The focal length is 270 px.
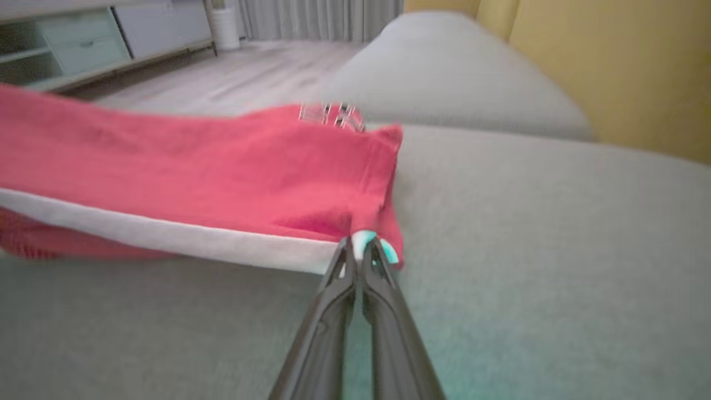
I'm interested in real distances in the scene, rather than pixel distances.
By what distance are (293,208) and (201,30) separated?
309.3cm

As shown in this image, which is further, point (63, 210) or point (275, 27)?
point (275, 27)

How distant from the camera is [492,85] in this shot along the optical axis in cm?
52.6

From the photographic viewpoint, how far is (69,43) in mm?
1457

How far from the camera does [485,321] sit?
138 mm

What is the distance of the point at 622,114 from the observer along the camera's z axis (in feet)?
1.451

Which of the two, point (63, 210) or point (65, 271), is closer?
point (63, 210)

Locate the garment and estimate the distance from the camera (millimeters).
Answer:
(211, 171), 178 millimeters

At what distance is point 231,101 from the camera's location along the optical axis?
1.599 meters

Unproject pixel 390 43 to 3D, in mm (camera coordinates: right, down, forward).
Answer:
(112, -569, 863)

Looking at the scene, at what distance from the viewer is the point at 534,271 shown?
0.523ft

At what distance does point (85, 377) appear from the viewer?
122mm

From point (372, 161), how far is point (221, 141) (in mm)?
106

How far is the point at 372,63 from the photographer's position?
664mm

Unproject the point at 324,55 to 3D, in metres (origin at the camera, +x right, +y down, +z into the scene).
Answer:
(-0.292, -1.573, 2.556)

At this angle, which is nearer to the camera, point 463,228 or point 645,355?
point 645,355

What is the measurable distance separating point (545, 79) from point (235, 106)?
4.881 ft

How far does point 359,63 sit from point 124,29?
205.1 centimetres
